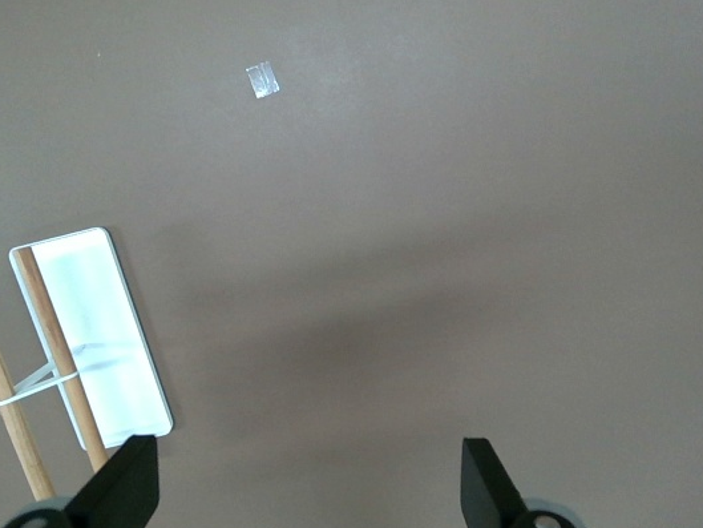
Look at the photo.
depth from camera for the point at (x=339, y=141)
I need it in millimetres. 517 mm
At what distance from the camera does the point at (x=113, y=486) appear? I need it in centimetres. 12.2 cm
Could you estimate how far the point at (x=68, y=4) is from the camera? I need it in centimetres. 48.3 cm
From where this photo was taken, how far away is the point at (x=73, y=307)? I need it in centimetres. 54.5 cm
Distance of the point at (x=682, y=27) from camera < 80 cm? yes
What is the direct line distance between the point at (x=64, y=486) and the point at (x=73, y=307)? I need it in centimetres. 22.1 cm
